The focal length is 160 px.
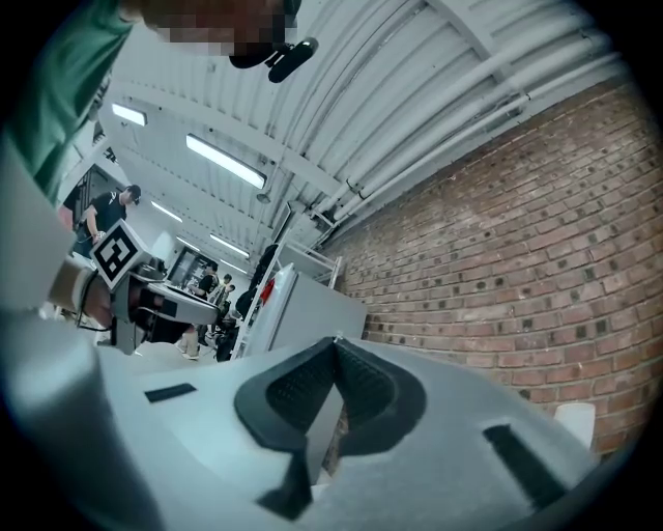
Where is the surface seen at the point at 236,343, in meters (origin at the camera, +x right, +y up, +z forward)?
(-0.691, -0.595, 0.932)

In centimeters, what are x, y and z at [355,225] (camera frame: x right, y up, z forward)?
(27.1, 42.8, 188.2)

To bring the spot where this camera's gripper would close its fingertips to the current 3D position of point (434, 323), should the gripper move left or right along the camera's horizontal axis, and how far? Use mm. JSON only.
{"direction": "right", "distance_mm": 470}

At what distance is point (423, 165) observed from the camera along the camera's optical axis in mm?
1073

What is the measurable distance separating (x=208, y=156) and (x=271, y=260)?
1.56m

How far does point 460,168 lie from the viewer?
32.46 inches

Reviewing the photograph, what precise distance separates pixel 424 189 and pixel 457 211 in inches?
17.02

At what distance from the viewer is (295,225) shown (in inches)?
91.23

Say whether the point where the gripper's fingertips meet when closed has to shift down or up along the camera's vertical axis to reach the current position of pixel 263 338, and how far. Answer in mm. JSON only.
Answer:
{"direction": "down", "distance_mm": 284}

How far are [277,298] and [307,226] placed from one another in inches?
67.10

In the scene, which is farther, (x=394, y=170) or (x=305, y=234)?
(x=305, y=234)

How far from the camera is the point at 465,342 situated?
0.46 metres

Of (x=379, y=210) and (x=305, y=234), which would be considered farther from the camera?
(x=305, y=234)

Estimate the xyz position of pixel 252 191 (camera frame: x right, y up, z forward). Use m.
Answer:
(-1.371, 1.162, 2.333)

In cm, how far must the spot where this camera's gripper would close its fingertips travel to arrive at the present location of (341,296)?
77.9

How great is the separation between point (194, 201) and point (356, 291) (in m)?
4.13

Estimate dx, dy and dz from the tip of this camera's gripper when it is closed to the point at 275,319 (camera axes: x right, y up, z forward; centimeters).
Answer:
(-25.4, -21.2, 53.9)

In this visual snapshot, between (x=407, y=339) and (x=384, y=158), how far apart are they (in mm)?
1305

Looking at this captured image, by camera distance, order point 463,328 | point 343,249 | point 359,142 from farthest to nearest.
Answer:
point 343,249
point 359,142
point 463,328

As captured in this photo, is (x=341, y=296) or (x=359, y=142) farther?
(x=359, y=142)

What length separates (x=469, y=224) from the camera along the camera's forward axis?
2.147 feet

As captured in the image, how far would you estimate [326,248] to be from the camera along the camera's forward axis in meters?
2.39

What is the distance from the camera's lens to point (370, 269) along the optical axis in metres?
1.24

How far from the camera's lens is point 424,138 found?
0.85 metres

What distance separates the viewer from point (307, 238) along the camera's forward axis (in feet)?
8.17

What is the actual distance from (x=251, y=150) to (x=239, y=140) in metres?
0.34

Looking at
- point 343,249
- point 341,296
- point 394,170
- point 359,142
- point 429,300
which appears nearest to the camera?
point 429,300
